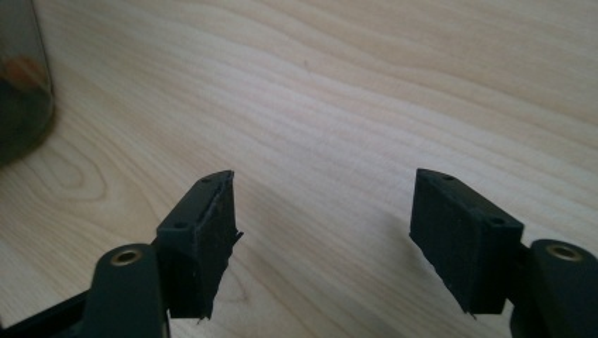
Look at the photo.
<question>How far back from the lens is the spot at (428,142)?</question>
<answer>128 mm</answer>
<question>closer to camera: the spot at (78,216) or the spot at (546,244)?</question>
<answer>The spot at (546,244)</answer>
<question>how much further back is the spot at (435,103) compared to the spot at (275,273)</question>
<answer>25 mm</answer>
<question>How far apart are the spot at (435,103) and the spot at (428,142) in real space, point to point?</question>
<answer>21 mm</answer>
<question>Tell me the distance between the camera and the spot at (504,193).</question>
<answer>116 mm</answer>
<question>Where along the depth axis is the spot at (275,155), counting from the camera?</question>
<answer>132 mm</answer>
